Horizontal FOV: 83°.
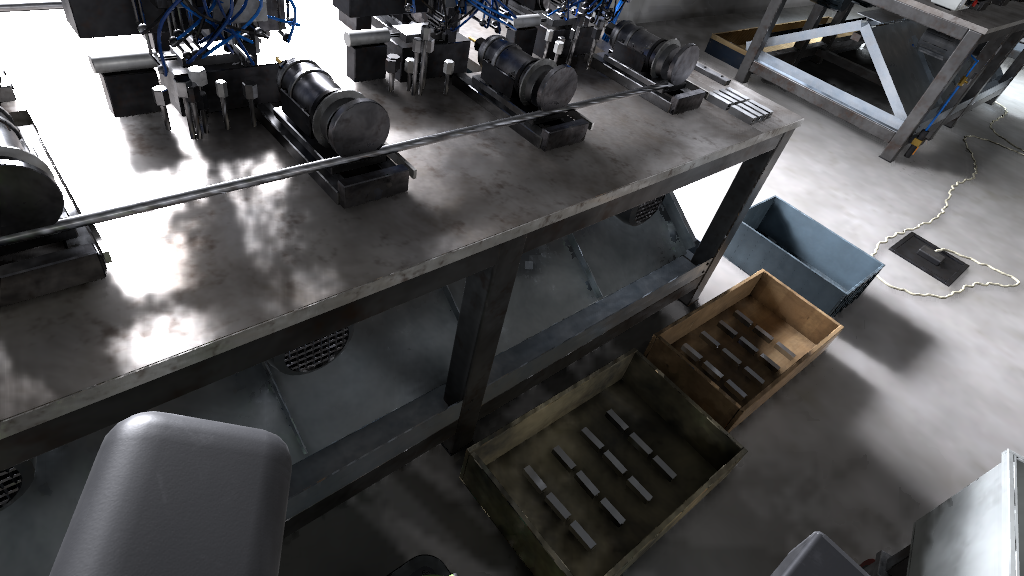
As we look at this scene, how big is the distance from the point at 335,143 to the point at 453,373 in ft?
2.214

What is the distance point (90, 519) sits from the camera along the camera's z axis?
18.9 centimetres

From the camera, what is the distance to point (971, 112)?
504.1 cm

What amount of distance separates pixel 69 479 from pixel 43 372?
1.826ft

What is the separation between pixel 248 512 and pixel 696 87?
1795 mm

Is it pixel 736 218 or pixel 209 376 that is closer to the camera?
pixel 209 376

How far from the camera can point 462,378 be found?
1.457 m

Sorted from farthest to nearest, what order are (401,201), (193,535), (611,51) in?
(611,51), (401,201), (193,535)

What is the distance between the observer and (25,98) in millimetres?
1125

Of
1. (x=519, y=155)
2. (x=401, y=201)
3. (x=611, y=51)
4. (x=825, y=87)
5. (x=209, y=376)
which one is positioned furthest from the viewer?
(x=825, y=87)

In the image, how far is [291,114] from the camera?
45.17 inches

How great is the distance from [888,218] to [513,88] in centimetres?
283.8

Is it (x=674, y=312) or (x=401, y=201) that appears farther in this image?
(x=674, y=312)

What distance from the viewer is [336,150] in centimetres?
104.8

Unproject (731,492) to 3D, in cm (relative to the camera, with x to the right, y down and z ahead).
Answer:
(66.8, 62.3, 176.6)

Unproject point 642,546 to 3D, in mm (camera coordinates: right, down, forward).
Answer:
(321, 636, 1427)

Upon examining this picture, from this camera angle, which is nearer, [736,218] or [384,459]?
[384,459]

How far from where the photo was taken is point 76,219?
2.710 feet

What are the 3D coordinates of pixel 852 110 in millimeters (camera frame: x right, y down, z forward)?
(2315, -1207, 3944)

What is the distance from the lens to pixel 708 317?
7.519ft

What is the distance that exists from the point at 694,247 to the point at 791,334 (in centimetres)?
54.3

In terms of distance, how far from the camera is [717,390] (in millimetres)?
1874

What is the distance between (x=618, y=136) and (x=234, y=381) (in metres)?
1.106
